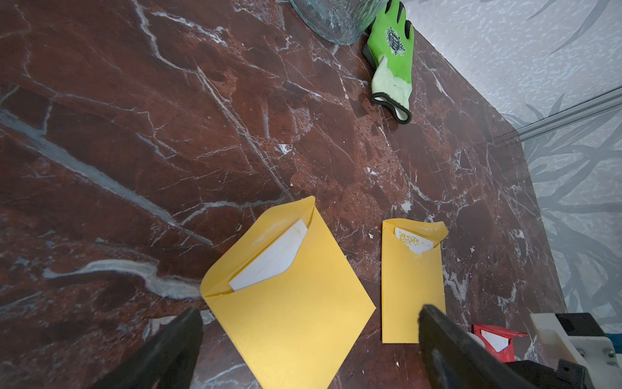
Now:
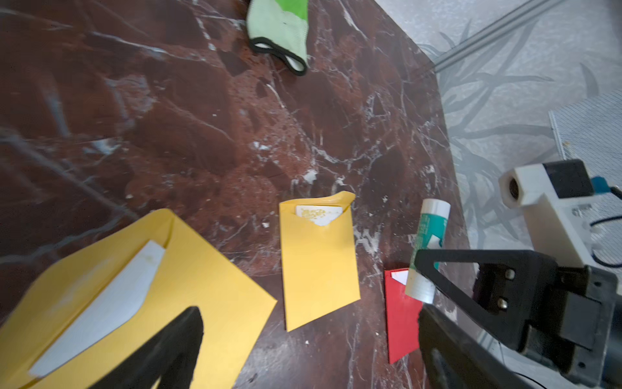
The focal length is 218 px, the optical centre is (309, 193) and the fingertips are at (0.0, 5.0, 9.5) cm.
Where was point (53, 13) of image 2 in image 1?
[272, 69]
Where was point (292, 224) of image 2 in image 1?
[391, 242]
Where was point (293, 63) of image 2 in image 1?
[399, 114]
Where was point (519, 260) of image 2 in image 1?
out of view
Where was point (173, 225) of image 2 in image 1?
[313, 213]
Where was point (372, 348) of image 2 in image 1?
out of view
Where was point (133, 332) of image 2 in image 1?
[284, 283]
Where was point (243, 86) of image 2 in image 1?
[363, 125]
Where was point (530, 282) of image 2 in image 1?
out of view
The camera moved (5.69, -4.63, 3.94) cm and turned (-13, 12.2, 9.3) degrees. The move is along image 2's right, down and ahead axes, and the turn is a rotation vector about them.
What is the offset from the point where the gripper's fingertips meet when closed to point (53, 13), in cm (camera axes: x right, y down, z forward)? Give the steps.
In image 1: (272, 69)
Lens distortion: small
With the camera's turn undone = (272, 69) rotated by (13, -12.2, -9.3) degrees = (179, -8)
Disparity in x = 179 - 53 = 126 px
Pixels from centre = 179 - 309 = -130 px
Depth = (focal length × move right - pixels from centre × move ahead) / disparity = (218 × 5.69 - (-130) × 3.94) / 126 = (1240.42 - (-512.2)) / 126 = 1752.62 / 126 = 13.9 cm
Right of the camera ≈ -16.3 cm
Down from the camera ≈ -10.8 cm
From the fingertips = (right, down, depth) - fingertips = (-16.3, -10.8, 13.9) - (0.0, 5.0, 9.5) = (-16.3, -15.8, 4.4) cm
If I closed now, would that point be between the fingertips? no
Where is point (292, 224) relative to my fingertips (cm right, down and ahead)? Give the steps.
In image 1: (391, 242)
Lens distortion: small
With the camera's turn undone = (391, 242) rotated by (13, -12.2, -9.3) degrees = (343, 181)
Disparity in x = 343 - 292 = 51 px
Pixels from centre = 343 - 309 = 34 px
Depth = (focal length × move right - pixels from centre × move ahead) / disparity = (218 × 5.69 - 34 × 3.94) / 51 = (1240.42 - 133.96) / 51 = 1106.46 / 51 = 21.7 cm
Right of the camera ≈ -1.7 cm
Down from the camera ≈ 2.8 cm
From the fingertips = (right, down, depth) - fingertips = (-1.7, 2.8, 21.7) - (0.0, 5.0, 9.5) = (-1.7, -2.2, 12.2) cm
If I closed now, would that point be between the fingertips? no
